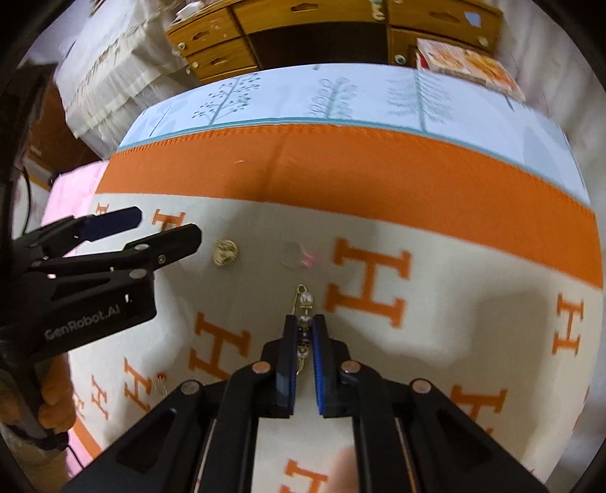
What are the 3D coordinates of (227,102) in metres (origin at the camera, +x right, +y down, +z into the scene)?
(-0.086, -0.179, 0.208)

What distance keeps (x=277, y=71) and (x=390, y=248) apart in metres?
0.24

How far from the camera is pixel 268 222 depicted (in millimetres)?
152

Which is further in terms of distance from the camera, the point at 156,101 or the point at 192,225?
the point at 156,101

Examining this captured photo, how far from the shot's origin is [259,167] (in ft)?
0.55

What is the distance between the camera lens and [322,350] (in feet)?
0.29

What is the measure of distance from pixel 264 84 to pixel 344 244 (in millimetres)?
212

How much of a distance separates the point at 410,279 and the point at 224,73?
108.3 centimetres

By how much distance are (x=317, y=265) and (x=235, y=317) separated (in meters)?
0.06

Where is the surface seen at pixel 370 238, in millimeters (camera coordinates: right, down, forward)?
(40, -14, 133)

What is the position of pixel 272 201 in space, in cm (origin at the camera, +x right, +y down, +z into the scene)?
(-2.1, -4.1, 15.5)

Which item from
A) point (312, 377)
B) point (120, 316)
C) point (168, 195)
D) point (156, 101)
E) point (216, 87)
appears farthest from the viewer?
point (156, 101)

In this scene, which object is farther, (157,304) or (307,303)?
(157,304)

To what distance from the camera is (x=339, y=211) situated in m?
0.14

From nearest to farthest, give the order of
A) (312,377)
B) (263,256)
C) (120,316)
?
1. (120,316)
2. (312,377)
3. (263,256)

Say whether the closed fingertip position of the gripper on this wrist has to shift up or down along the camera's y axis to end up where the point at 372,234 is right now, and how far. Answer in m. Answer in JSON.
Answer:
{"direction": "up", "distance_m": 0.052}

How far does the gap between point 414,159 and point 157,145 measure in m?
0.28

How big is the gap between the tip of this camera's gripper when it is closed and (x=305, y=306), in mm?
11

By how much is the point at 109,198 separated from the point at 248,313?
277mm

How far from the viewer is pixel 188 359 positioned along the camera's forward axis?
14.3cm

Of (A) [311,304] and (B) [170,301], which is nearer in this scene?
(A) [311,304]

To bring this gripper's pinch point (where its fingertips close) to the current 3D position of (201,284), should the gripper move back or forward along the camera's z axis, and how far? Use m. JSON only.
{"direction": "forward", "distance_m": 0.025}

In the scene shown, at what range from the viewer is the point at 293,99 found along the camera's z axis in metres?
0.18

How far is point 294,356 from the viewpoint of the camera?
86 millimetres

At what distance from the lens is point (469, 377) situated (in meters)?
0.10

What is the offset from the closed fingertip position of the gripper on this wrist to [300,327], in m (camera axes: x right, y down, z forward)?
(-0.003, -0.001, -0.008)

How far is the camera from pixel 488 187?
0.12 m
